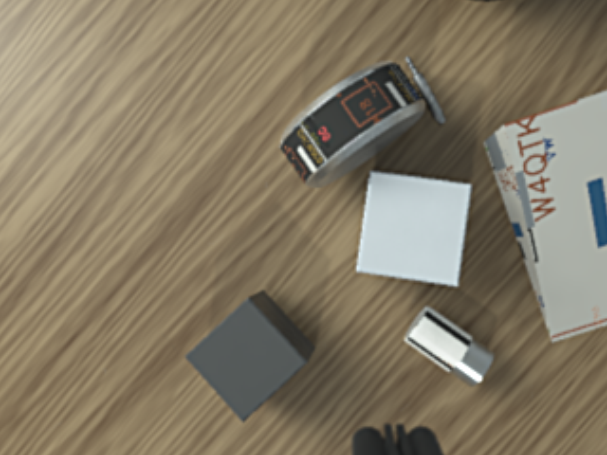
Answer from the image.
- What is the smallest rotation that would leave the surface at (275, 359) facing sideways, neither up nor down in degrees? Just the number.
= 90
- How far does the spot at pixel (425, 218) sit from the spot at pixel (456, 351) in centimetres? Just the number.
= 8.8
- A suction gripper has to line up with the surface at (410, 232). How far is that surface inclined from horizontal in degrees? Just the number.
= 0
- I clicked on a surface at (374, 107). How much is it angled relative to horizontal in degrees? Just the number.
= 18
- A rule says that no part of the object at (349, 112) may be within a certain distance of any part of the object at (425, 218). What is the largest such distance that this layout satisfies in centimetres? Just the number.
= 1.1
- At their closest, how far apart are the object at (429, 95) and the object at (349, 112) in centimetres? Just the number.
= 1.8
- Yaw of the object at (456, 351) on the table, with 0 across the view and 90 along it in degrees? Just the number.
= 35
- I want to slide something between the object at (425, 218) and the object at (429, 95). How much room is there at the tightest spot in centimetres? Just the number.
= 4.0
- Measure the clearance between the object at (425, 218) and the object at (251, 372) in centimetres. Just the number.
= 5.6
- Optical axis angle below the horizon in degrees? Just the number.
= 83
